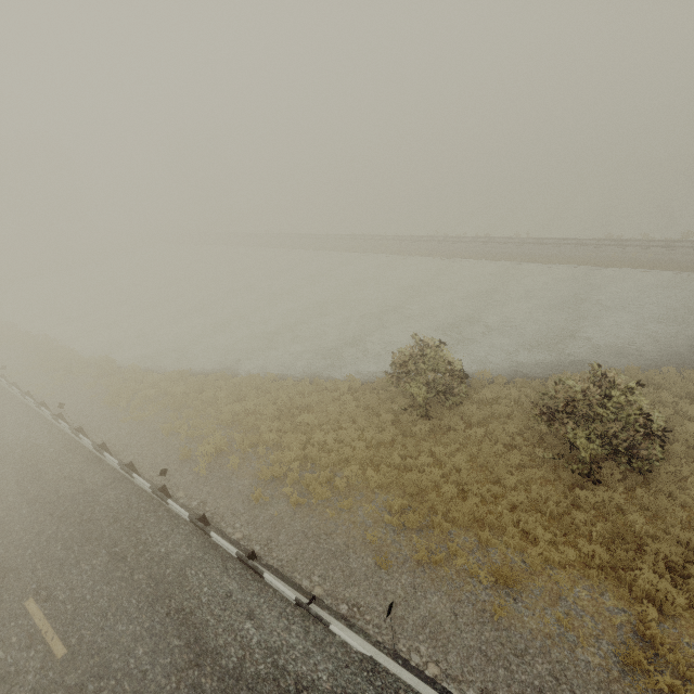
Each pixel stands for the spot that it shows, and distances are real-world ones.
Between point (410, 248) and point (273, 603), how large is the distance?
31451 millimetres

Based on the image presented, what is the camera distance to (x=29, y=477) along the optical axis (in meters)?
13.0

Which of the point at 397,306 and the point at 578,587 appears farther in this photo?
the point at 397,306

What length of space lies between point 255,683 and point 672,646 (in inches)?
331

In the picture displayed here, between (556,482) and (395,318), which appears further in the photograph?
(395,318)

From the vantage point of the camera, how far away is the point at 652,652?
6570 millimetres

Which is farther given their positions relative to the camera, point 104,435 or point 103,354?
point 103,354

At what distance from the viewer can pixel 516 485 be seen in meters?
10.6

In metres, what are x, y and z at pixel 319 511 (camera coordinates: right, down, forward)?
(-0.84, 4.99, 10.55)

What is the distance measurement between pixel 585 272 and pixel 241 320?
25.4 metres

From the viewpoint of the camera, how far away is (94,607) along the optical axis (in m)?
8.66

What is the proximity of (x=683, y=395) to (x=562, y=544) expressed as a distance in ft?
27.5

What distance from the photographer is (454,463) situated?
11.4 metres

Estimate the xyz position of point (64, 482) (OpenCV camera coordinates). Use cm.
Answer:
(-1026, 490, 1260)

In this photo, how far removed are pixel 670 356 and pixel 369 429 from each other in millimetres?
13956

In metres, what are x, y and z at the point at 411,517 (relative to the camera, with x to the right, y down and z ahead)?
(1.76, 4.67, 9.49)

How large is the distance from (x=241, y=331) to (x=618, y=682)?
22768 mm

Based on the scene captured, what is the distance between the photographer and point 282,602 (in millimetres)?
8328

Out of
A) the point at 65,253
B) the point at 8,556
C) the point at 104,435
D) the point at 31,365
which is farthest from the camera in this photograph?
the point at 65,253

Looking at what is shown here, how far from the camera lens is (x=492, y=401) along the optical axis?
14.1m

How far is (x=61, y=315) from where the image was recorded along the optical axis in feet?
107

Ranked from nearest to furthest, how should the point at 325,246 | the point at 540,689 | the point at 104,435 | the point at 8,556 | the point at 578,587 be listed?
the point at 540,689, the point at 578,587, the point at 8,556, the point at 104,435, the point at 325,246
